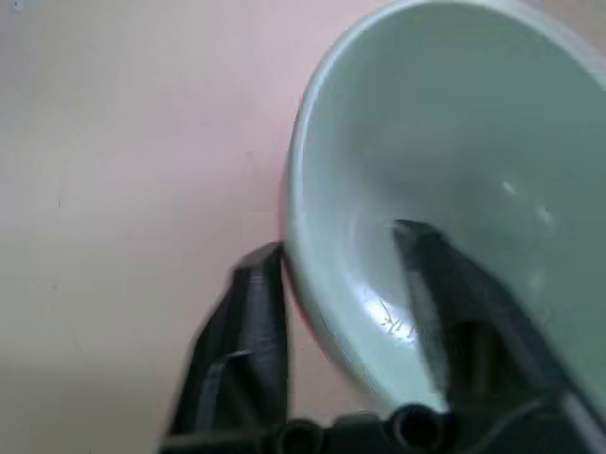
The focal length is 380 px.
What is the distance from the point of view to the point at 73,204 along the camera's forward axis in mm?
142

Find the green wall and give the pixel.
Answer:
(426, 189)

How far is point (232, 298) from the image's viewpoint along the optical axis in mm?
80

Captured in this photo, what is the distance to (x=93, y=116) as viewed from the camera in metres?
0.149

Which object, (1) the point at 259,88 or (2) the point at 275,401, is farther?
(1) the point at 259,88

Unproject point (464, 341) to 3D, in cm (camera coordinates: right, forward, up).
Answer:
(3.2, 7.0, -2.2)

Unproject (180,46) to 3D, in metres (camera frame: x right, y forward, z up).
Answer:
(-0.050, 0.159, 0.077)

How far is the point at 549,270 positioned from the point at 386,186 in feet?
0.214

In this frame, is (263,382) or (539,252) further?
(539,252)

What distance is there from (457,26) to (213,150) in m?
0.098

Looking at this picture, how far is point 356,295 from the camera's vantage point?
0.117m

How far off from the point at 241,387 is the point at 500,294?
53 mm

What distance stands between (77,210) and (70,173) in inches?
0.59

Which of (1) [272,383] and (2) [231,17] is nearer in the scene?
(1) [272,383]

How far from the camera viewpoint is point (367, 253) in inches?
5.01

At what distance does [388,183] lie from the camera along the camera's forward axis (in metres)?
0.134

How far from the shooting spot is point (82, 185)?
14.4 cm

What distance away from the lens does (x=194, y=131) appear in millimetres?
155
